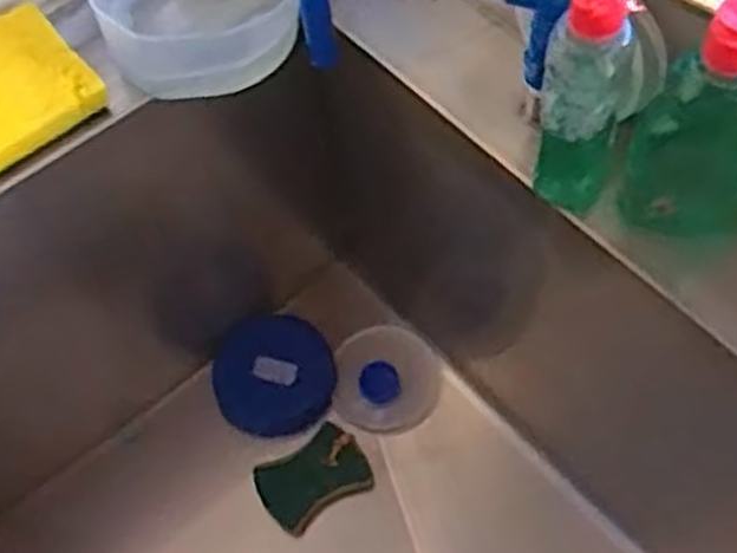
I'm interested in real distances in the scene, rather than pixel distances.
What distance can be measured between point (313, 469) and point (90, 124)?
40.7 centimetres

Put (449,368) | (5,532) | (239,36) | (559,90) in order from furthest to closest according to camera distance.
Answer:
(449,368), (5,532), (239,36), (559,90)

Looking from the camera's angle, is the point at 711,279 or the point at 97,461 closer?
the point at 711,279

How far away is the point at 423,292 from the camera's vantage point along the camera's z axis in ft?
3.23

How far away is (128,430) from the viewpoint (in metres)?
0.92

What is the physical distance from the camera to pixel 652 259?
1.895 feet

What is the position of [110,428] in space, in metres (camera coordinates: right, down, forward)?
(-0.256, 0.151, 0.921)

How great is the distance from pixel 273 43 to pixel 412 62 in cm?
11.5

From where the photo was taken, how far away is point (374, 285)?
98.8 centimetres

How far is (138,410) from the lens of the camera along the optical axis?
0.94m

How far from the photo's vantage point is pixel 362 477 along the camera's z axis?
89.1 centimetres

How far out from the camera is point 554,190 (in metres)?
0.58

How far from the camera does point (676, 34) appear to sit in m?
0.52

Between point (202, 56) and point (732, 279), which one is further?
point (202, 56)

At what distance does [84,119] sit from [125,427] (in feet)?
1.28

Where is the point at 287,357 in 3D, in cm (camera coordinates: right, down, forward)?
(-8.1, 8.1, 92.9)

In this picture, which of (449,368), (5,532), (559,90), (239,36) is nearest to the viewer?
(559,90)

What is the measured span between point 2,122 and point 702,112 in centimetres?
42.5

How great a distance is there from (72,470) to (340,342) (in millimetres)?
290

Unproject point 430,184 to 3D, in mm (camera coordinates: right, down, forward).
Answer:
(60, -88, 892)

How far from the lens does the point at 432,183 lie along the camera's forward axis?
2.923 ft

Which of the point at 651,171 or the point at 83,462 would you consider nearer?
the point at 651,171

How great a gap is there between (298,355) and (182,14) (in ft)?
1.24
